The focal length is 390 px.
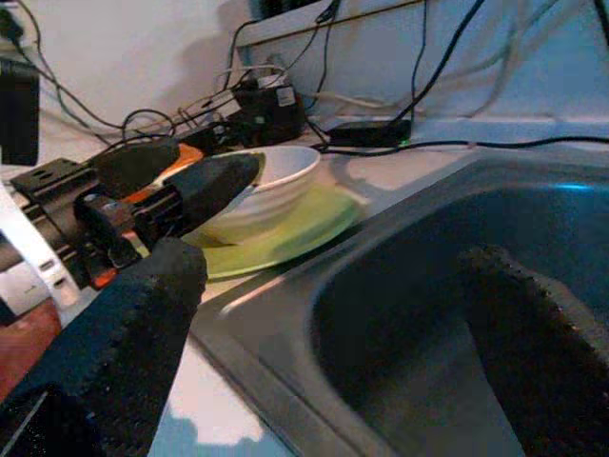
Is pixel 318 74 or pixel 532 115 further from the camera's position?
pixel 318 74

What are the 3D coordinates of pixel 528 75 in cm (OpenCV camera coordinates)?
(26.3, -17.4, 44.4)

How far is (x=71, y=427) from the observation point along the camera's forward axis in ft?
0.182

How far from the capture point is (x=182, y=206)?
18.7 centimetres

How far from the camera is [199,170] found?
0.665 ft

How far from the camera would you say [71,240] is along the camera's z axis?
0.542 feet

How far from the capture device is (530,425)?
0.074 meters

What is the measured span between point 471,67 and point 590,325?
503 millimetres

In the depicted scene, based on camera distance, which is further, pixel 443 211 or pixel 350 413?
pixel 443 211

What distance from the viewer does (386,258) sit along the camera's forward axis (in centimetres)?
34.2

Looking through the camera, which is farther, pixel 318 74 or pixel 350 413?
pixel 318 74

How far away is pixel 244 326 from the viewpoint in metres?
0.253

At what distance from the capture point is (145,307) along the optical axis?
69 millimetres

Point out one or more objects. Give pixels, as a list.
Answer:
- bowl (277, 181)

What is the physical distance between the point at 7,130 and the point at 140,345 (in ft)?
0.530

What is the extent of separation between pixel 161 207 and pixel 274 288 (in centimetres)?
12.8

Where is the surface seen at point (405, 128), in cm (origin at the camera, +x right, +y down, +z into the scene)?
(15.4, -14.5, 57.7)

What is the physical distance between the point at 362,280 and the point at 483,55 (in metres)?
0.342
